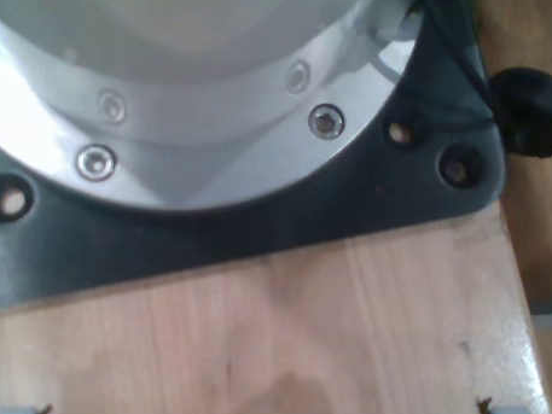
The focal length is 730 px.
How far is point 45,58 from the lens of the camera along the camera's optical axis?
9.8 centimetres

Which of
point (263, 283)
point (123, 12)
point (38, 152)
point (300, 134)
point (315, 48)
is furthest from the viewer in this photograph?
point (263, 283)

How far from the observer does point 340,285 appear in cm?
18.7

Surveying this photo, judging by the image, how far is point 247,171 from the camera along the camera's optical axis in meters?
0.16

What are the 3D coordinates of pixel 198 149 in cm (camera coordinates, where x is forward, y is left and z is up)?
(13.5, 1.4, 1.1)

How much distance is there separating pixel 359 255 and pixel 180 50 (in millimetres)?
110

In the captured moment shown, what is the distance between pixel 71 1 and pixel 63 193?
94mm

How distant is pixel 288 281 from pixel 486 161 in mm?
60

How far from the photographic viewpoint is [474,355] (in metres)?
0.19

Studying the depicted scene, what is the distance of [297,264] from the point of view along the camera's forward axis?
18.6 centimetres

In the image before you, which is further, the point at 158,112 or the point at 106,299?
the point at 106,299

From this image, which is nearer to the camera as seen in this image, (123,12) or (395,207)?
(123,12)

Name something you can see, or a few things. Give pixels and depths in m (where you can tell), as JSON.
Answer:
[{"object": "dark mounting plate", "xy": [208, 233], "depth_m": 0.163}, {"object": "black cable", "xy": [545, 99]}]

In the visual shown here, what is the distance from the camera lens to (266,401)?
7.10 inches

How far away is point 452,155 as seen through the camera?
0.629ft

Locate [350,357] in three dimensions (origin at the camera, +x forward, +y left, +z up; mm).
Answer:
(184, -19, -38)

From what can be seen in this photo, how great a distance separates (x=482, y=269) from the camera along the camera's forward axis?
0.627 feet

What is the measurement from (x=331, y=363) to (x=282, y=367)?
0.01 meters
